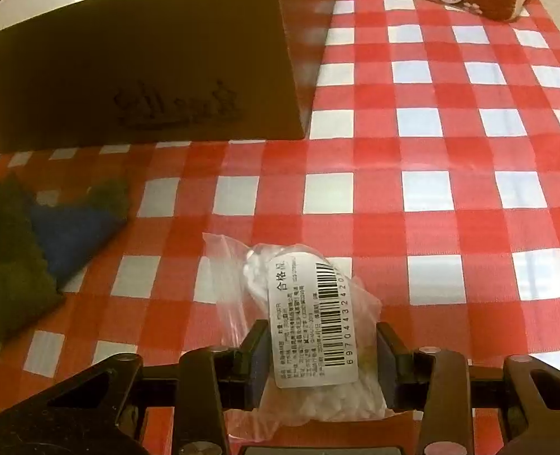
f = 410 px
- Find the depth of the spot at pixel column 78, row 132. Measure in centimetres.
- The depth is 29.0 cm.
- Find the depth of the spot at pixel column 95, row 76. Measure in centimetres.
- The depth is 23.6 cm.
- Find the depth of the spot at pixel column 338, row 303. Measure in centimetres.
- The depth is 13.2 cm.
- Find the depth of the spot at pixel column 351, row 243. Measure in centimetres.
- The depth is 21.5 cm.
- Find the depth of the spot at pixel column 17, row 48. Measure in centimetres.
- The depth is 21.9 cm.
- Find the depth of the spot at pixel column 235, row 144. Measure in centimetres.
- The depth is 26.9 cm.
